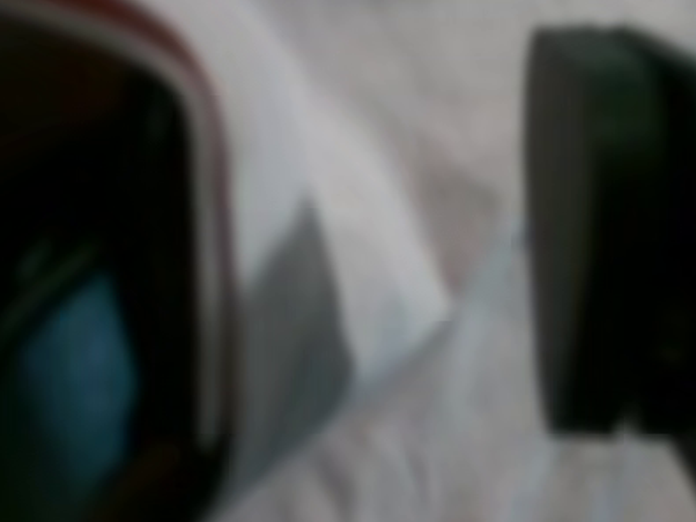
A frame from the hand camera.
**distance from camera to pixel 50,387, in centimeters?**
Maybe 8.1 cm.

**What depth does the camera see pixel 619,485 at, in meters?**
Roughly 0.222 m from the viewpoint.

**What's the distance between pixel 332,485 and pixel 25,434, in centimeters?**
That's roughly 9.0 cm.

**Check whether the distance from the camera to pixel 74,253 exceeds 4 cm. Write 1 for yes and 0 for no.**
1

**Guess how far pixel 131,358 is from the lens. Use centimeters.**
About 9.4 cm from the camera.

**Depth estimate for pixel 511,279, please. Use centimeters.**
It's about 18.7 cm away.

